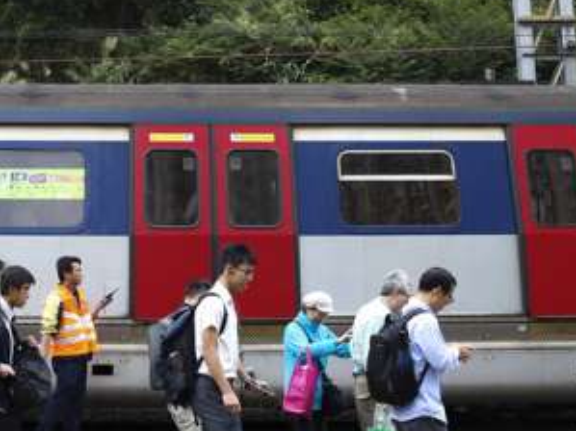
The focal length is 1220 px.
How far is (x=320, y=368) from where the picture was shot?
880cm

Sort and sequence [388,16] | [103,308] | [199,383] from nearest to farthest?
[199,383], [103,308], [388,16]

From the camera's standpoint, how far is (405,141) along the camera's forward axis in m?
12.7

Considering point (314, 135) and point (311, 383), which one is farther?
point (314, 135)

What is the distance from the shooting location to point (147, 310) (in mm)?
12098

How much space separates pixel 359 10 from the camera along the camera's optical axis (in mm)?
27065

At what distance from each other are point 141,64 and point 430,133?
520 inches

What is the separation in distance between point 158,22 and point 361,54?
5.06 m

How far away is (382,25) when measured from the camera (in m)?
26.0

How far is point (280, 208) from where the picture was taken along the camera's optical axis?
12442 millimetres

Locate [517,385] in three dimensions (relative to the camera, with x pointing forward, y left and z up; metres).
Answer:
(12.60, -2.22, -1.66)

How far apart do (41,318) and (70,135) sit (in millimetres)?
2019

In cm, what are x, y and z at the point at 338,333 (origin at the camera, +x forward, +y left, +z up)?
(1238, -48, -116)

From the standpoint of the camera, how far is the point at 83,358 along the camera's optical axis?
10.7m

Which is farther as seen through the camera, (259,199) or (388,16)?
(388,16)

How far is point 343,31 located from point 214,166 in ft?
44.0

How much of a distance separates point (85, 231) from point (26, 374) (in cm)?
401

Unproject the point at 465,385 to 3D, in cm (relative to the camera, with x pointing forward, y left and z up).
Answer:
(1245, -170, -165)

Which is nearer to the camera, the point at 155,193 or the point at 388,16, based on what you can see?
the point at 155,193

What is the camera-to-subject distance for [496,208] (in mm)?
12834

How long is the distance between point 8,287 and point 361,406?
10.0 feet

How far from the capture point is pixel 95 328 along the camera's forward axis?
11707 mm

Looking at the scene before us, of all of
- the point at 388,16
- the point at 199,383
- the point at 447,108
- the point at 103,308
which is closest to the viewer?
the point at 199,383
